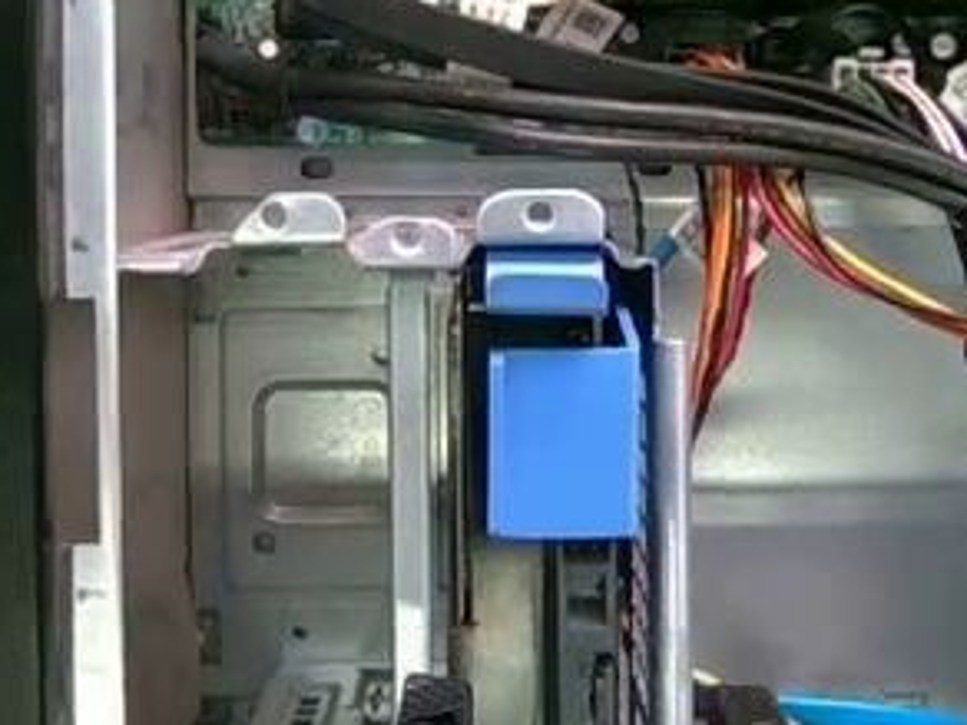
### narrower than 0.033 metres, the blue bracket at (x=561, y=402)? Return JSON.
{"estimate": true}

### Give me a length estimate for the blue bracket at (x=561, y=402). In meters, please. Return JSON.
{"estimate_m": 0.039}

